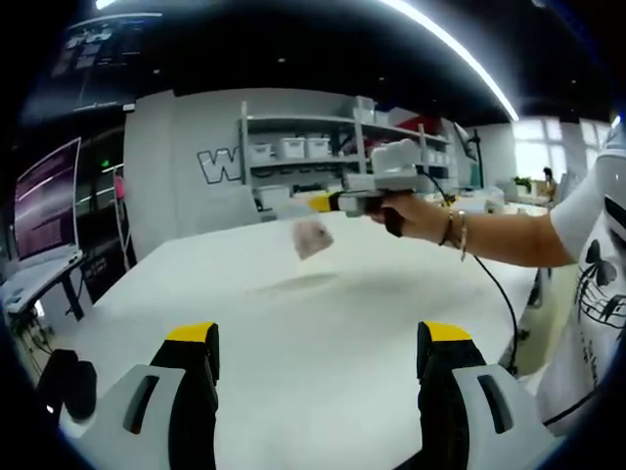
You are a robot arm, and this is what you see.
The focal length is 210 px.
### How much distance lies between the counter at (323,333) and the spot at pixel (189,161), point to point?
Approx. 9.4 ft

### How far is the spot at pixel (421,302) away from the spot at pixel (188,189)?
Approx. 9.3 ft

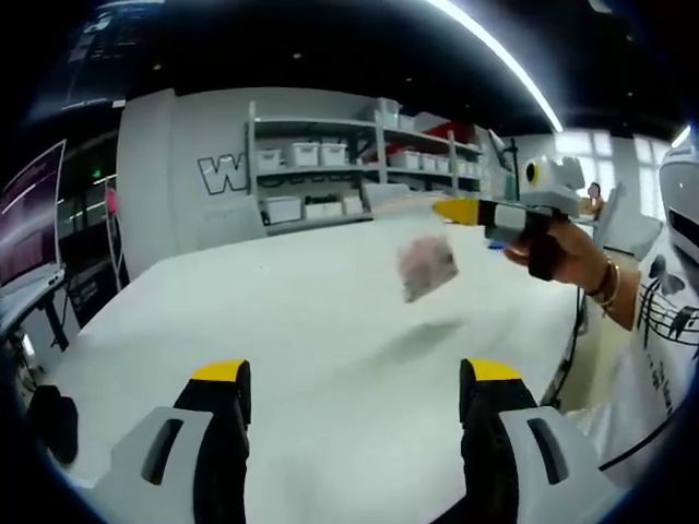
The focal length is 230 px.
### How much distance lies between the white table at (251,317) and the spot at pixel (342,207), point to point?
Approx. 8.7 ft

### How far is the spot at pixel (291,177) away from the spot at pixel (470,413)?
Approx. 9.9 ft

